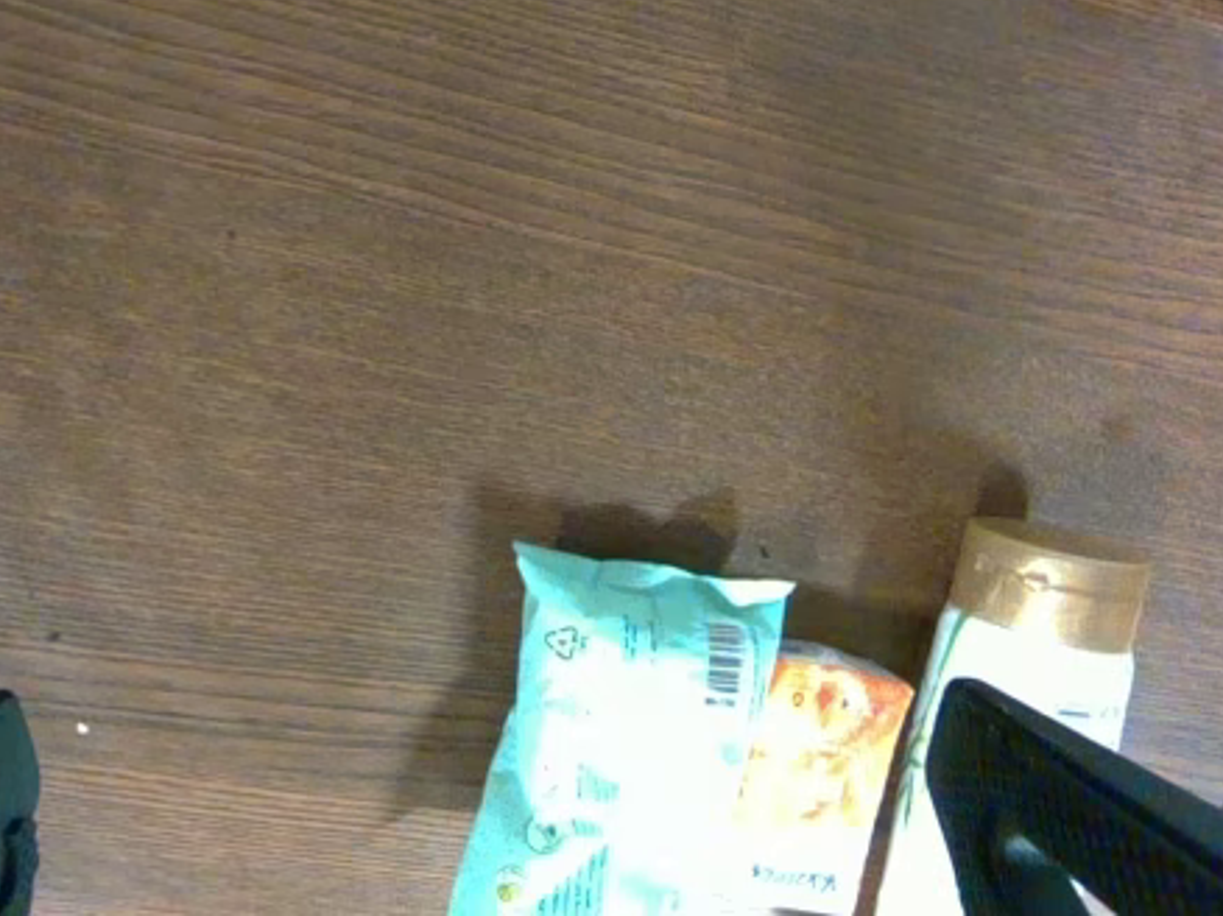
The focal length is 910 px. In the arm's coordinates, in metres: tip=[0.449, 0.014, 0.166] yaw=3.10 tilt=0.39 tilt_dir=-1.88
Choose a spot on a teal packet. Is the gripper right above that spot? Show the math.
Teal packet: at (601, 836)
Where the gripper would land: (419, 482)
Error right in the image ≈ 0.050 m
Error up in the image ≈ -0.093 m
Image right, in the arm's axes = (cos(yaw), sin(yaw)) = (cos(3.10), sin(3.10)) = (-0.999, 0.042)
Image up, in the arm's axes = (-sin(yaw), cos(yaw)) = (-0.042, -0.999)
Move = error right × image right + error up × image up = 0.050 × (-0.999, 0.042) + (-0.093) × (-0.042, -0.999) = (-0.046, 0.095) m
Goal = tip + move = (0.449, 0.014) + (-0.046, 0.095) = (0.403, 0.109) m
Distance to move = √((-0.046)² + 0.095²) = 0.106 m
Lined up (within 0.02 m)? 0.106 ≥ 0.02, so no
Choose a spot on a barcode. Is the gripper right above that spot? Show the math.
Barcode: at (724, 674)
Where the gripper would land: (419, 482)
Error right in the image ≈ 0.083 m
Error up in the image ≈ -0.048 m
Image right, in the arm's axes = (cos(yaw), sin(yaw)) = (cos(3.10), sin(3.10)) = (-0.999, 0.042)
Image up, in the arm's axes = (-sin(yaw), cos(yaw)) = (-0.042, -0.999)
Move = error right × image right + error up × image up = 0.083 × (-0.999, 0.042) + (-0.048) × (-0.042, -0.999) = (-0.081, 0.051) m
Goal = tip + move = (0.449, 0.014) + (-0.081, 0.051) = (0.368, 0.065) m
Distance to move = √((-0.081)² + 0.051²) = 0.096 m
Lined up (within 0.02 m)? 0.096 ≥ 0.02, so no
